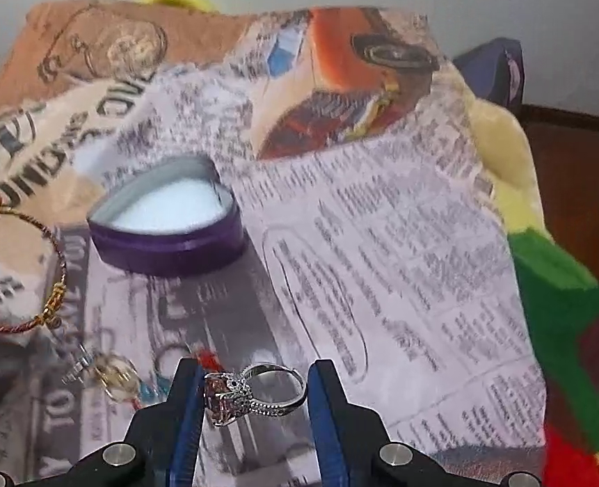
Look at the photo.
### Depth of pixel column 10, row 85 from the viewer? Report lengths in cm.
About 55.7 centimetres from the camera.

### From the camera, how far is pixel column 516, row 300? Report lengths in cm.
23.6 centimetres or so.

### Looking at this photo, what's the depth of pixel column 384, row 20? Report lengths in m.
Maybe 0.705 metres.

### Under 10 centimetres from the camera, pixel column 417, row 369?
no

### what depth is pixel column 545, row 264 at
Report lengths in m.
It's about 0.264 metres away.

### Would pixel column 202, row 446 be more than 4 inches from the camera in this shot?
yes

